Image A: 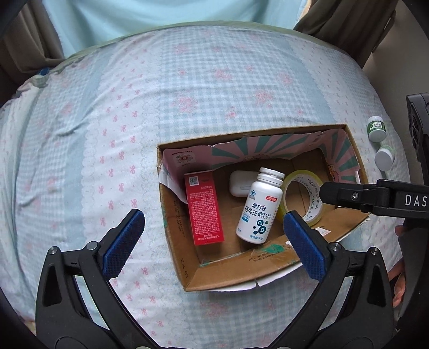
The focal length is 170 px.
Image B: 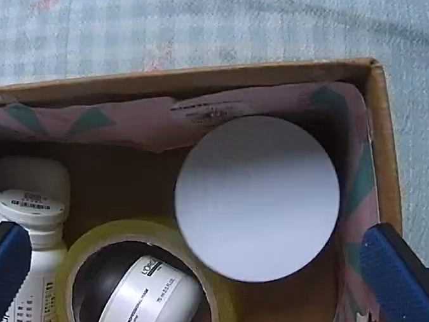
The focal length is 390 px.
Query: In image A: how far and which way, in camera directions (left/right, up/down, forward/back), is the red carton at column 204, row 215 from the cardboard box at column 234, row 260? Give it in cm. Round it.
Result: 4 left, 6 up, 2 forward
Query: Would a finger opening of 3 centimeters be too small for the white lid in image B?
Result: Yep
